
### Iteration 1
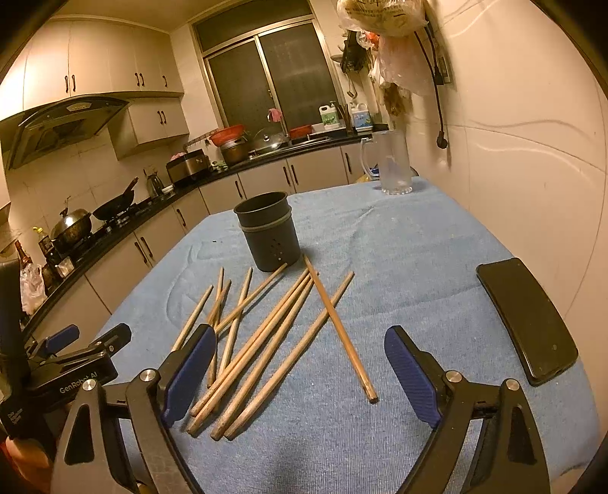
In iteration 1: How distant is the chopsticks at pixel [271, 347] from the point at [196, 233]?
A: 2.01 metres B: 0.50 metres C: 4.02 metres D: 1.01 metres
B
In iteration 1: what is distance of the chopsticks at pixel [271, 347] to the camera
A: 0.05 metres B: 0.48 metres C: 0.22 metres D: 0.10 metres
C

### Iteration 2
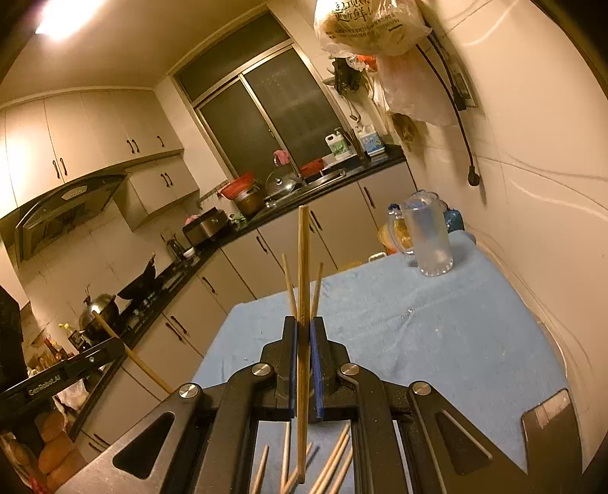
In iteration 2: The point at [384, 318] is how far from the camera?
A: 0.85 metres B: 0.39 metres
B
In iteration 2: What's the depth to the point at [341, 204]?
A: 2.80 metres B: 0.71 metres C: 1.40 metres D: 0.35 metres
C
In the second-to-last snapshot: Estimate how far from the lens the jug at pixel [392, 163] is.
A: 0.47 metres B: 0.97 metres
A
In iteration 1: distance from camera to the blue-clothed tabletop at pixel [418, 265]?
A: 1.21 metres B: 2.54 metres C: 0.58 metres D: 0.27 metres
D
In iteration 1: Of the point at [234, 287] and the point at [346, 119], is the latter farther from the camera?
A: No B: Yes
B
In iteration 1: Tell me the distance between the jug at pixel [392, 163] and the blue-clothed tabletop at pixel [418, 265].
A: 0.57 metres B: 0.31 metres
B
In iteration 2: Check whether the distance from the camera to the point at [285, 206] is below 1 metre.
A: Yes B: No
B
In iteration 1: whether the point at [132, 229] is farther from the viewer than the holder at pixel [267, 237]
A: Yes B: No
A
